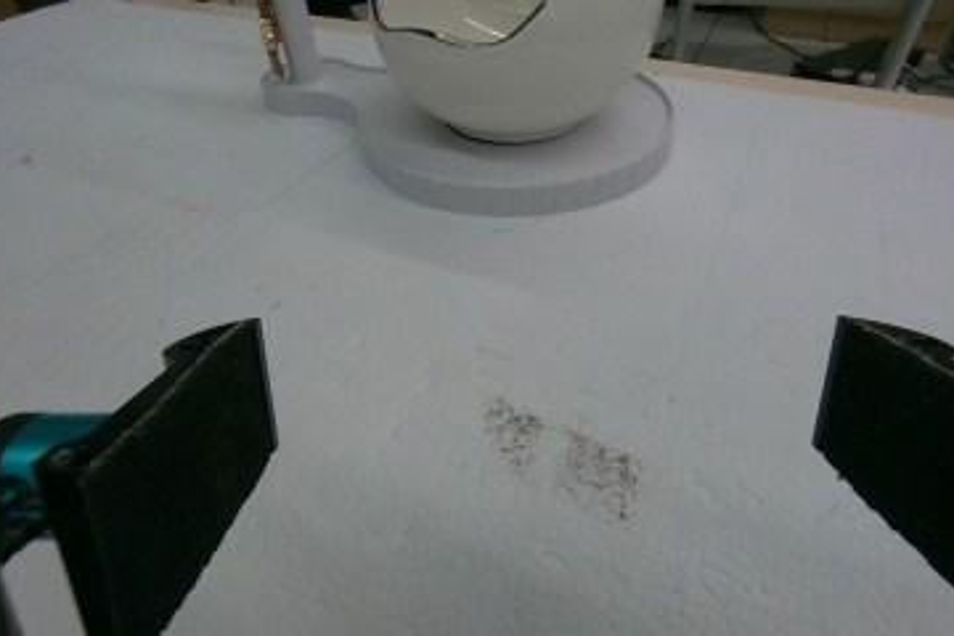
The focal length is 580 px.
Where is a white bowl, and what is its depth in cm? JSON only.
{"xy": [512, 67], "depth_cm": 23.1}
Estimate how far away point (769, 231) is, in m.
0.245
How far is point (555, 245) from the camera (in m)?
0.245
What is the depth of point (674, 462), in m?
0.167
